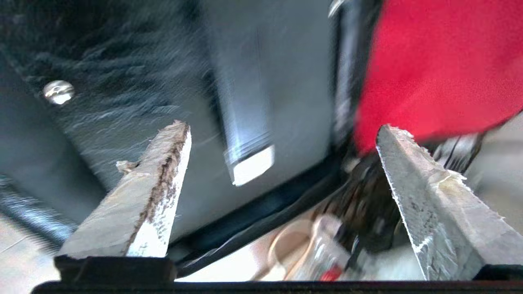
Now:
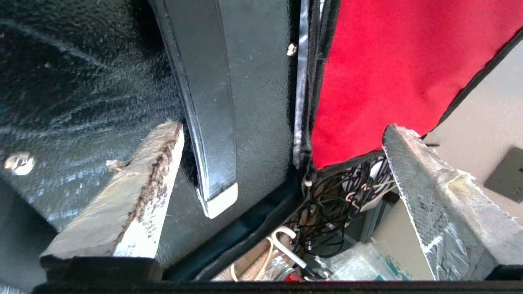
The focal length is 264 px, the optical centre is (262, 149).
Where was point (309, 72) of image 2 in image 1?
[356, 34]
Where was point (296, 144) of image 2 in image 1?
[341, 116]
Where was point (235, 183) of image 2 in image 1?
[270, 149]
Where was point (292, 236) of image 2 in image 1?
[337, 228]
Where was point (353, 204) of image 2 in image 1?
hidden
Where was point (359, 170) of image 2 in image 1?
hidden
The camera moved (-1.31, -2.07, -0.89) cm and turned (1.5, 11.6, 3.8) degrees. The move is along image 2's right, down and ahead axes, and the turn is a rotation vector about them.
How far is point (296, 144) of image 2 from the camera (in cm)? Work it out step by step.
Match in image 1: (341, 116)
Lens distortion: small
With the camera's turn undone = (341, 116) rotated by (-1.5, -11.6, -3.8) degrees = (283, 121)
Shift in y = 121 - 144 = -23 px
Pixels from centre = 121 - 149 = -28 px
Depth = (focal length * move down - pixels from centre * move ahead) / shift = (264 * (-2.07) - (-28) * (-0.89)) / (-23) = (-546.48 - 24.92) / (-23) = -571.4 / (-23) = 24.8 cm
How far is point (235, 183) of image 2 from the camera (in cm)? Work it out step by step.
Match in image 1: (270, 149)
Lens distortion: small
With the camera's turn undone = (270, 149) rotated by (-1.5, -11.6, -3.8) degrees = (216, 157)
Shift in y = 157 - 183 = -26 px
Pixels from centre = 157 - 149 = 8 px
Depth = (focal length * move down - pixels from centre * move ahead) / shift = (264 * (-2.07) - 8 * (-0.89)) / (-26) = (-546.48 - (-7.12)) / (-26) = -539.36 / (-26) = 20.7 cm
